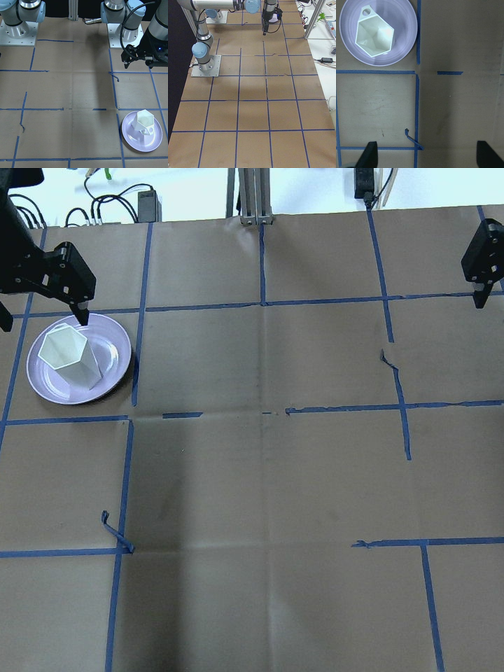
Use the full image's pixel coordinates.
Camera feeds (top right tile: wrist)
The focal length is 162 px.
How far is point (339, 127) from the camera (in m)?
0.49
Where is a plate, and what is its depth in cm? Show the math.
Position in the image: (404, 42)
Edges: (340, 33), (417, 33)
Apparent span = 417 - 340 = 77 px
Real span ≈ 19.8 cm
Depth = focal length × real span / apparent span = 162 × 19.8 / 77 = 41.7 cm
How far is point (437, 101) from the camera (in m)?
0.48
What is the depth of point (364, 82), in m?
0.47
